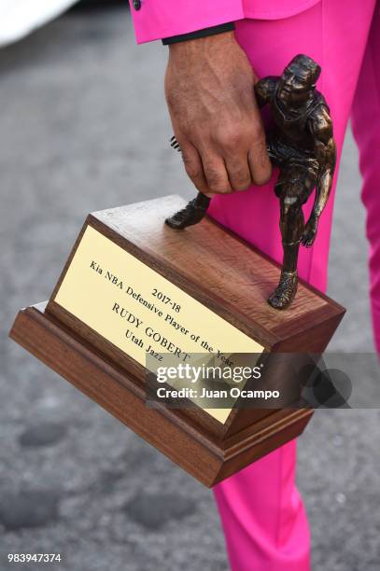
Question: What's the span of the bronze basketball player figurine along its longest direction?
Answer: Roughly 0.23 meters.

Question: How far from the camera would you say the bronze basketball player figurine is?
Answer: Roughly 1.20 meters.

Question: Guess how far the gold engraved plaque is from the lens.
Answer: Roughly 1.26 meters.

Question: Tell me how long the gold engraved plaque is, end to end.
Answer: Roughly 0.21 meters.

Question: Determine the physical width of the trophy @ <197, 299>.
Answer: Roughly 0.29 meters.

Question: Set the gripper width for the figurine's sneaker @ <189, 214>: how wide is it?
Answer: Roughly 0.02 meters.

